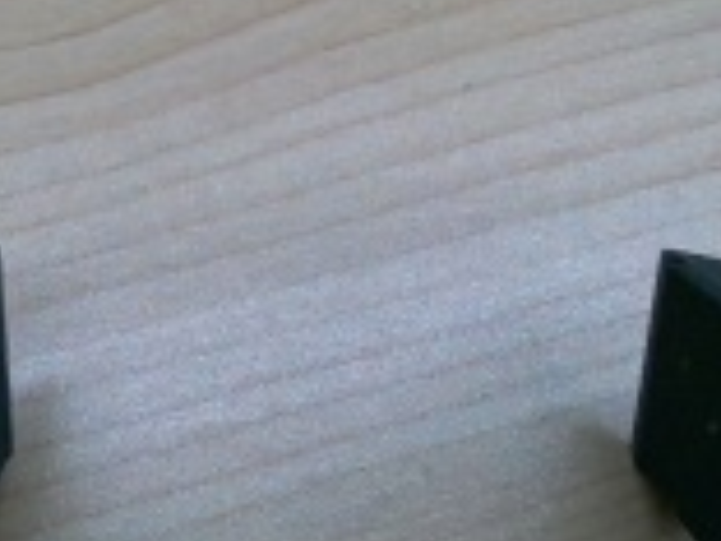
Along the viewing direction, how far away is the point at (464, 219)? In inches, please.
5.0 inches
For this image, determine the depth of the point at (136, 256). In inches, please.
4.7 inches
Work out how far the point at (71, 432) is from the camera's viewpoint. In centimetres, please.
10.9 centimetres
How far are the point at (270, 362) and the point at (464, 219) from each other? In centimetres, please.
3.1 centimetres
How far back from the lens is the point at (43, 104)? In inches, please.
5.0 inches
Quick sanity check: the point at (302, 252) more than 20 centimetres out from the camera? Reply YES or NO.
NO
